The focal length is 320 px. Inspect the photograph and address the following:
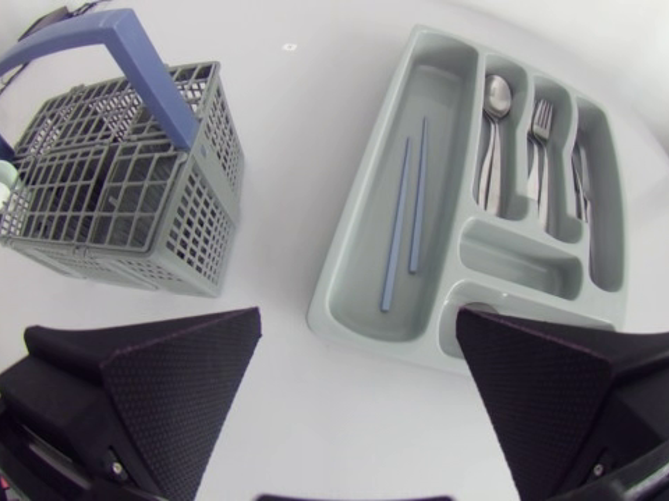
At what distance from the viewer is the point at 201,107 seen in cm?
16.9

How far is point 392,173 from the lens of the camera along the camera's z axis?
11.48 inches

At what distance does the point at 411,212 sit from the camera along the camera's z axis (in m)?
0.278

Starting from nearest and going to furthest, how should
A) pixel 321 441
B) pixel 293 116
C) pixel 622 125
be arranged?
pixel 321 441, pixel 293 116, pixel 622 125

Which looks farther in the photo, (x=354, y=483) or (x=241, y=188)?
(x=241, y=188)

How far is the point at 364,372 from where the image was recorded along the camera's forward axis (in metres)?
0.235

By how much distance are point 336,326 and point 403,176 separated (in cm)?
15.6

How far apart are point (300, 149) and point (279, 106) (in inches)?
2.72

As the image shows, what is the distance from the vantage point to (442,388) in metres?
0.229

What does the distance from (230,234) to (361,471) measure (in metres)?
0.223

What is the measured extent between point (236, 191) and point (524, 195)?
267 millimetres

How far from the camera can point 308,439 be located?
0.217m

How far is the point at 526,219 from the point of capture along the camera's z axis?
0.227 metres

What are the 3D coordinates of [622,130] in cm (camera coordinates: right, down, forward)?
(48.6, -20.1, 34.1)

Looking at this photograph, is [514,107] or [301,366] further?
[514,107]

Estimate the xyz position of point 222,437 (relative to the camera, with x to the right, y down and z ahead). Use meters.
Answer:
(-0.094, 0.153, 0.215)

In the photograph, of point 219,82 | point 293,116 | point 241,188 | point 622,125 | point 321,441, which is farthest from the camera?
point 622,125

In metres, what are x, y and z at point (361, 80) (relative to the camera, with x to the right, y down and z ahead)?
(0.029, -0.204, 0.340)

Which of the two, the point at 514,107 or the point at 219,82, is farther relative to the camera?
the point at 514,107

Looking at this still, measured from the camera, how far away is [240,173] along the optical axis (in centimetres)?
27.9

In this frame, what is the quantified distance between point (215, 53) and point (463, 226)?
0.399m

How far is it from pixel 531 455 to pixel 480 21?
2.037 feet

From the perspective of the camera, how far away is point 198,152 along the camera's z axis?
168 mm
